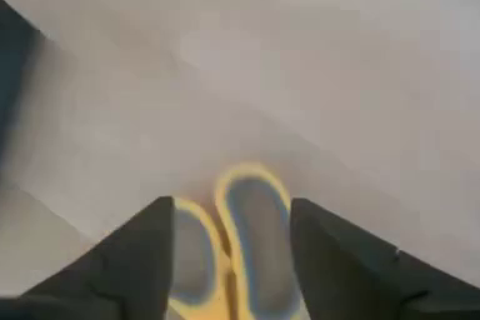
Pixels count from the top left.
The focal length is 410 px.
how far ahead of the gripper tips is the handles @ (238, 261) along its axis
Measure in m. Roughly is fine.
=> Approx. 0.05 m.
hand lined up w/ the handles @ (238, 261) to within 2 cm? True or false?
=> False.
